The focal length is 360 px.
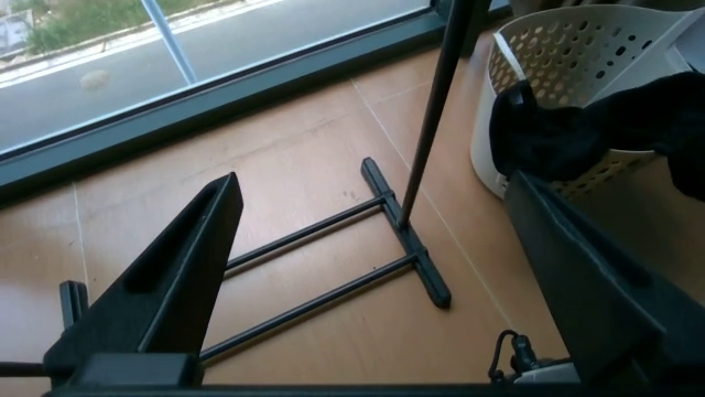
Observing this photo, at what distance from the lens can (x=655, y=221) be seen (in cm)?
88.6

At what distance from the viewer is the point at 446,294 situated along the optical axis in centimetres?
81.3

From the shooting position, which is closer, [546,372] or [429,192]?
[546,372]

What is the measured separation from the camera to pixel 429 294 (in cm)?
83.8

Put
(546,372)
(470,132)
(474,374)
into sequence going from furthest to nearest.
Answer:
(470,132)
(474,374)
(546,372)

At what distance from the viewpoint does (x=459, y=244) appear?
0.898 meters

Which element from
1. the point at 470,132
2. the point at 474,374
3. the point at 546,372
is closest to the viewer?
the point at 546,372

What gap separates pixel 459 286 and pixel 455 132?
456mm

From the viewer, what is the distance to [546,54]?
0.849m

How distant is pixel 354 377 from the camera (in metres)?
0.756

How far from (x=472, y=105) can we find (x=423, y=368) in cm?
77.0

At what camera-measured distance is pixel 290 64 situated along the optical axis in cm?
113.8

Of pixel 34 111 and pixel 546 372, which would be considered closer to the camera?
pixel 546 372

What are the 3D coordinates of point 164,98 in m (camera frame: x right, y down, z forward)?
(-0.535, -0.296, 1.049)

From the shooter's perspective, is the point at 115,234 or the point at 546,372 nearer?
the point at 546,372

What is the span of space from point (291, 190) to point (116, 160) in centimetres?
50.8

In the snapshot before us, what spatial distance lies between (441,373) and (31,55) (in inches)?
48.84

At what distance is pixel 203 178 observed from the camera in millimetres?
992

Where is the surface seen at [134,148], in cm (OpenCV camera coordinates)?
(-59.9, -14.6, 101.1)

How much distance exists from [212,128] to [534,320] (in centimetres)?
98.8

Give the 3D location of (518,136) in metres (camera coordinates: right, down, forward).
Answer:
(0.312, -0.118, 0.661)

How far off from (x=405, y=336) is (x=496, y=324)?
8.03 inches

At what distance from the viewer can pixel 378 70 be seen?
118.9 centimetres
